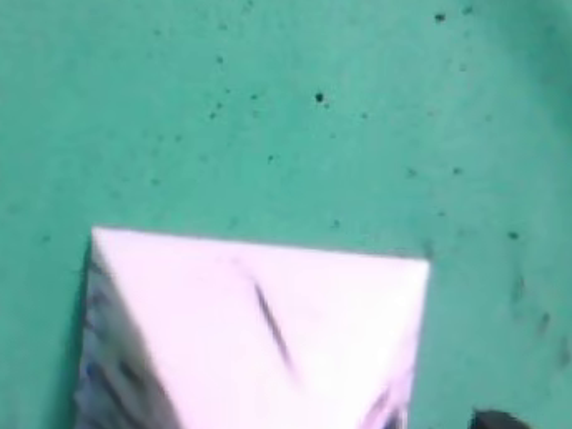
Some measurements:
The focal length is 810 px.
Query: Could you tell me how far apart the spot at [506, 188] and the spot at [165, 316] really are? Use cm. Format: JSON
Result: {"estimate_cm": 6.6}
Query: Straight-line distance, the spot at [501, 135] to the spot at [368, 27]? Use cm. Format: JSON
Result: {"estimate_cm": 3.1}
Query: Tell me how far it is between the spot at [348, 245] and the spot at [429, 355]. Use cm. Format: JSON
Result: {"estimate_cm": 2.6}
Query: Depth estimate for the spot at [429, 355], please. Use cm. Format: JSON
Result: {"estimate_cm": 15.5}
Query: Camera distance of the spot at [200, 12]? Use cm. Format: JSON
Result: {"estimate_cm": 14.3}
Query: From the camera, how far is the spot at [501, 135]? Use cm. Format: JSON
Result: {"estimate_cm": 15.2}
